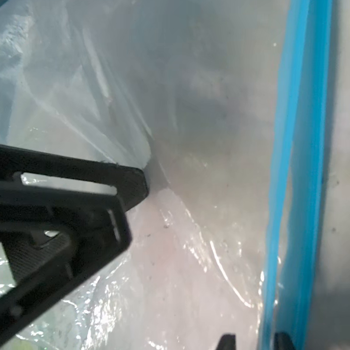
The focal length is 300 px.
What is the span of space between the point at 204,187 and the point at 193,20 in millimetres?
75

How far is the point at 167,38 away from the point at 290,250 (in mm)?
120

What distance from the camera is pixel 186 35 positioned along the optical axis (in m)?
0.148

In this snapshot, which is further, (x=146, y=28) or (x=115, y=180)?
(x=146, y=28)

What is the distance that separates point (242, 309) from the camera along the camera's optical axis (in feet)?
0.353

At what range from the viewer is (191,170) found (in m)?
0.138

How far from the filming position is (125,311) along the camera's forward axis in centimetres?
18.2

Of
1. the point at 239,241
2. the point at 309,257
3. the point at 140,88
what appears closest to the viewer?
the point at 309,257

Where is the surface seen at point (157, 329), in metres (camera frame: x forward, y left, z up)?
(0.154, 0.007, -0.072)

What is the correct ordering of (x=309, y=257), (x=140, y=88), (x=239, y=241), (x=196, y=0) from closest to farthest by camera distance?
(x=309, y=257) < (x=239, y=241) < (x=196, y=0) < (x=140, y=88)

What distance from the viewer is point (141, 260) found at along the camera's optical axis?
0.170 meters

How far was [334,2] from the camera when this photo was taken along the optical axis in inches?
3.28

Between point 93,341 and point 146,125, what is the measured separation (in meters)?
0.141

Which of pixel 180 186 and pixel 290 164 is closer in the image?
pixel 290 164

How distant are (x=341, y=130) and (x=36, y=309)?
98 mm

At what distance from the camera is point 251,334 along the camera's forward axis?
0.104m

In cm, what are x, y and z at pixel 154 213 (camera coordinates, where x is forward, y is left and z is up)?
(16.2, 0.9, -1.9)

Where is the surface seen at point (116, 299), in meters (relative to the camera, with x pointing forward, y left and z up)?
(0.193, 0.033, -0.070)

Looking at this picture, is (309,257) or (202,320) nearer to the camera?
(309,257)

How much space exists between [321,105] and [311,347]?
0.230 ft

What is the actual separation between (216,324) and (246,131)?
7.3cm

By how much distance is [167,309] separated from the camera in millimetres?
148

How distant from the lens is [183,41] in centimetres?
15.0
